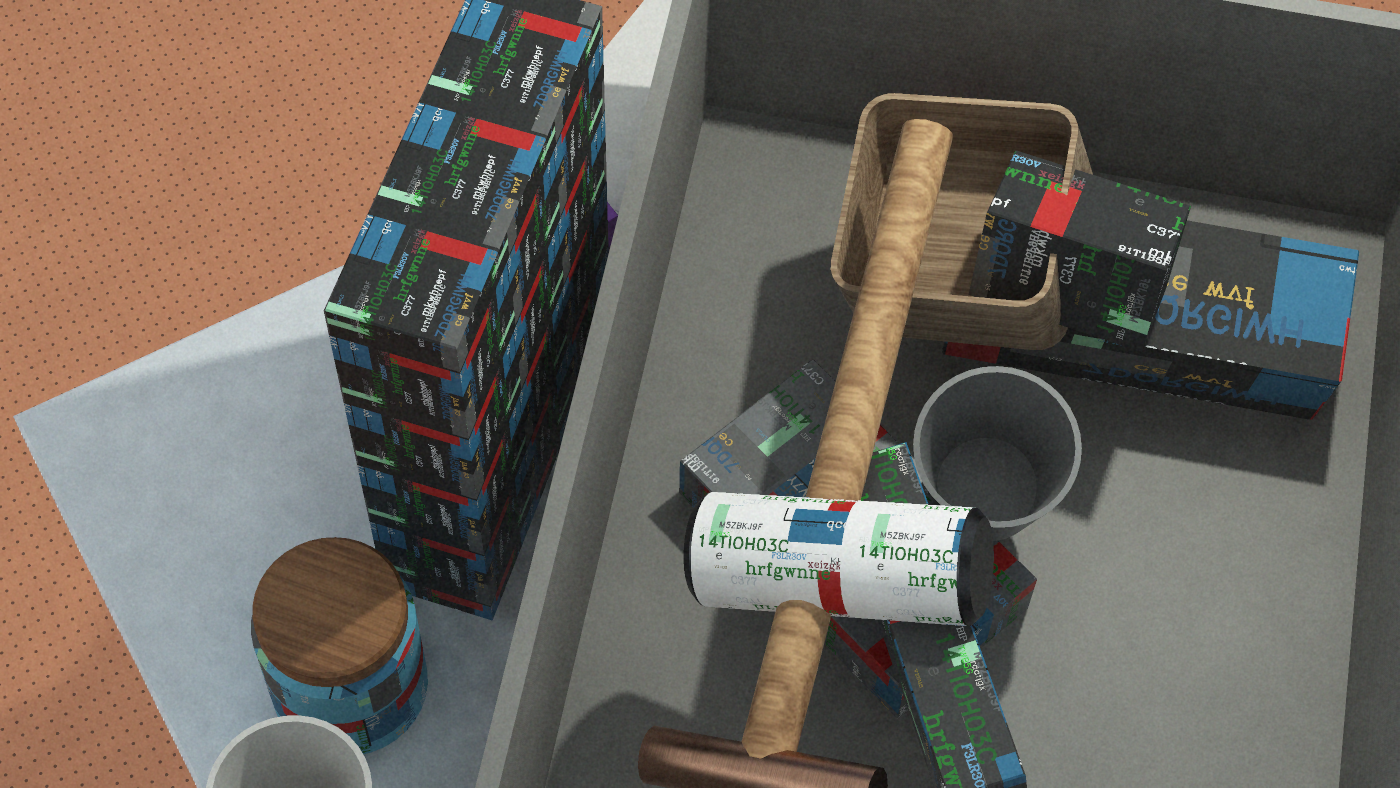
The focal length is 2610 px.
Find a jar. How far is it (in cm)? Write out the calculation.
Position in the image: (340, 640)
Opposite edges: (259, 662), (419, 630)
Apparent span = √((419 - 259)² + (662 - 630)²) = 163 px
Physical span ≈ 7.5 cm
Depth = focal length · physical span / apparent span = 2610 · 7.5 / 163 = 120.1 cm
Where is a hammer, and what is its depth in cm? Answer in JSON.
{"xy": [829, 480], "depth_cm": 119.4}
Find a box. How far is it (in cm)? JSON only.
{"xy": [477, 295], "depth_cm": 108.1}
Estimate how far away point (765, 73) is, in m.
1.426
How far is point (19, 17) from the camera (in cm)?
223.4
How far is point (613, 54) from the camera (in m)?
1.482
